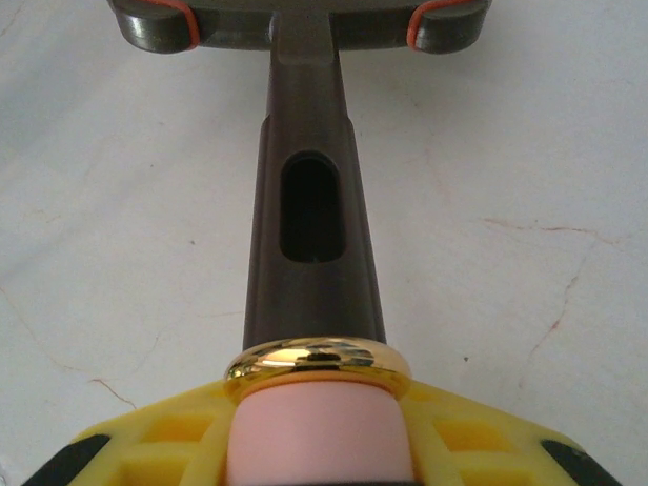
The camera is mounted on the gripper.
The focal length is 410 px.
**Question:** How far is the point at (168, 183) from me, looking through this camera? In cm, please. Leave out the unit.
**Answer:** 22.0

**Question:** How far is the point at (544, 225) from me, looking through this camera? In cm, please. Leave out the unit.
**Answer:** 14.9

**Question:** How far is the point at (34, 37) from me, looking through this camera? In cm, please. Leave out the unit.
**Answer:** 32.5

**Question:** How far is the point at (355, 57) from me, looking through this camera? In cm, please. Leave out the unit.
**Answer:** 20.6

**Question:** How far is the point at (554, 311) from me, looking through this camera? In cm, please. Leave out the unit.
**Answer:** 13.9

**Question:** How far is the point at (235, 312) from me, looking through this camera? In cm, please. Leave out the unit.
**Answer:** 18.0

